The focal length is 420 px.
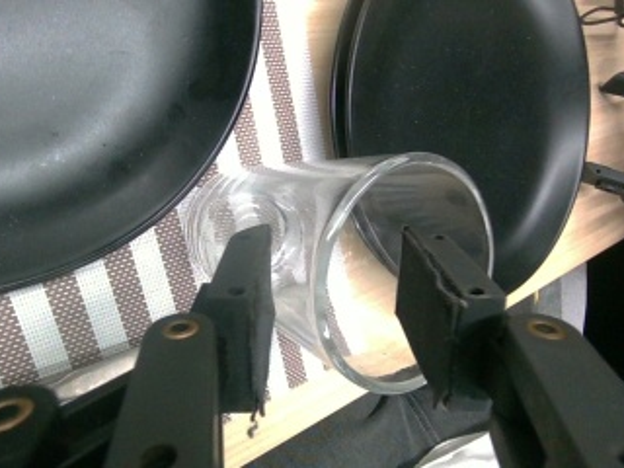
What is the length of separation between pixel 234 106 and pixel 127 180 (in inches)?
1.94

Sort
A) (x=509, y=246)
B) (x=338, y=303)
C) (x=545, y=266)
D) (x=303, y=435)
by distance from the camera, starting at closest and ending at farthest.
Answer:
1. (x=338, y=303)
2. (x=509, y=246)
3. (x=303, y=435)
4. (x=545, y=266)

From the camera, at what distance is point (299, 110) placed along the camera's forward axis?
211mm

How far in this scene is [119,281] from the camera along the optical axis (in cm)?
17.3

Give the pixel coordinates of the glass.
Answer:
[350, 223]

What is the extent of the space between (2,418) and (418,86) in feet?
0.755

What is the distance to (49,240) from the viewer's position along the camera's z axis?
5.45 inches

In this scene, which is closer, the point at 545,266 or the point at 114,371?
the point at 114,371

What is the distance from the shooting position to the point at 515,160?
11.31 inches

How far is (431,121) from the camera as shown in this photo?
242 millimetres

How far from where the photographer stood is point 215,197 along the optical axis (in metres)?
0.182

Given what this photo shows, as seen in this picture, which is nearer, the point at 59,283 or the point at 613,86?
the point at 59,283

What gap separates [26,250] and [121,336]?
0.190 feet

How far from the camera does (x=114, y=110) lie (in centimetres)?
15.5

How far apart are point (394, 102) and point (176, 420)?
0.672ft

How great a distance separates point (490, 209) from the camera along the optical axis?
0.279 metres

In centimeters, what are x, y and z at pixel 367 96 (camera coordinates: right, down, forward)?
(2.6, -6.5, 20.1)

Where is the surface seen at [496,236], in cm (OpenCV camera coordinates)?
(12.0, 0.2, 28.1)
